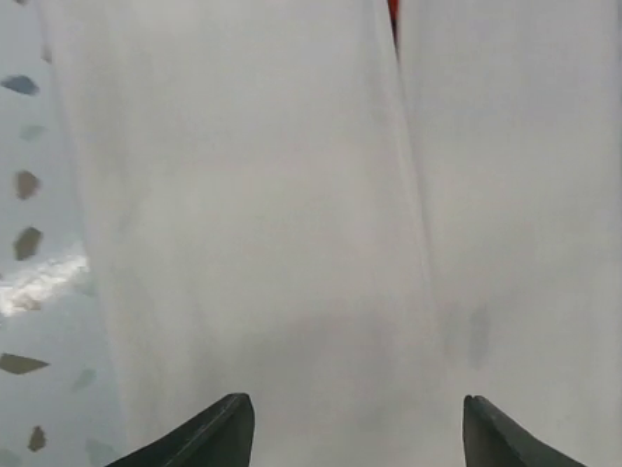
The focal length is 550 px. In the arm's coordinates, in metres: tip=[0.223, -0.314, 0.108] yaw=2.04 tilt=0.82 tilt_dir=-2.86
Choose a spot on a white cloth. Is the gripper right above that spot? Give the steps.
White cloth: at (512, 80)
Spot straight below the gripper: (322, 364)
Offset right in the picture ≈ 0.086 m
Offset up in the picture ≈ 0.129 m
Picture right, in the arm's axes = (cos(yaw), sin(yaw)) = (cos(2.04), sin(2.04)) = (-0.452, 0.892)
Picture up, in the arm's axes = (-sin(yaw), cos(yaw)) = (-0.892, -0.452)
Move = offset right · picture right + offset up · picture up = 0.086 · (-0.452, 0.892) + 0.129 · (-0.892, -0.452) = (-0.154, 0.018) m
Target = tip + move = (0.223, -0.314) + (-0.154, 0.018) = (0.069, -0.296) m
Distance to move = √((-0.154)² + 0.018²) = 0.155 m
Lined up (within 0.02 m)? 0.155 ≥ 0.02, so no
